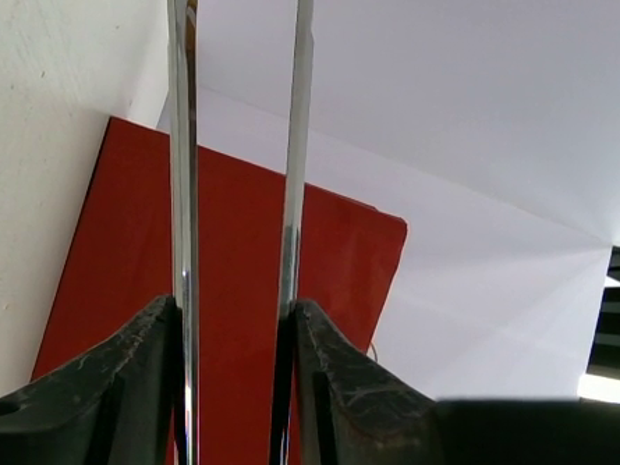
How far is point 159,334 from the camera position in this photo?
0.12m

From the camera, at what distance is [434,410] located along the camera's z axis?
41 mm

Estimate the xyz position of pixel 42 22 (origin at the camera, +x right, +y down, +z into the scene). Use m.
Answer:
(-0.108, -0.085, 0.212)

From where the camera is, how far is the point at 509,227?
1.14 metres

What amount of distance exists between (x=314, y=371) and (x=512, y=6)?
0.61 m

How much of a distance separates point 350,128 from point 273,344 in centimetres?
61.5

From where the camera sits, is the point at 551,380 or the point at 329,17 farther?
the point at 551,380

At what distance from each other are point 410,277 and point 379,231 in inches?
24.31

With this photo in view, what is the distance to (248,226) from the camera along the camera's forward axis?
44.0cm

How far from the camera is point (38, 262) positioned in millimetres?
337

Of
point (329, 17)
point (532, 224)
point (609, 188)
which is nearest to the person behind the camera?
point (329, 17)

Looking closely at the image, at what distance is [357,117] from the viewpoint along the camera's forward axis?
948 mm

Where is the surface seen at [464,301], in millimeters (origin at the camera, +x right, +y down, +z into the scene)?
(299, 135, 1094)

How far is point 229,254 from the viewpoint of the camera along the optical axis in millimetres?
439

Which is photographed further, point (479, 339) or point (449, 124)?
point (479, 339)

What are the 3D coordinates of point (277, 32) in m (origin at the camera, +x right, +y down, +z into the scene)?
(-0.045, -0.276, 0.762)

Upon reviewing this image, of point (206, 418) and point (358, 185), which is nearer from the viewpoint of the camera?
point (206, 418)

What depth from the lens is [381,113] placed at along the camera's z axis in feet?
3.00

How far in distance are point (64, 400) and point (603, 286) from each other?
1289mm

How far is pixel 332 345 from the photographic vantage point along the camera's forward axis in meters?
0.10

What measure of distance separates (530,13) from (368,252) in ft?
1.13

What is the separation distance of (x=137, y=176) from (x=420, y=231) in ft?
2.43

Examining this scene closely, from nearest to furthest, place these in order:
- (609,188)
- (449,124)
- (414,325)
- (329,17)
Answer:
1. (329,17)
2. (449,124)
3. (609,188)
4. (414,325)
